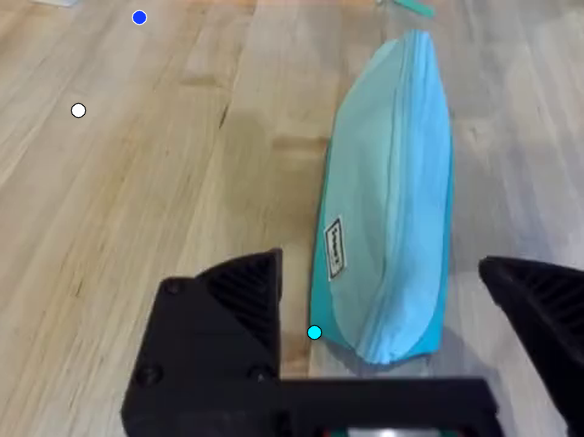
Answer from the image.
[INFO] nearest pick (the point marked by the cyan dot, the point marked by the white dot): The point marked by the cyan dot
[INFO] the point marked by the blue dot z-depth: 44 centimeters
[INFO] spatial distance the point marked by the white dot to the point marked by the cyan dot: 26 centimeters
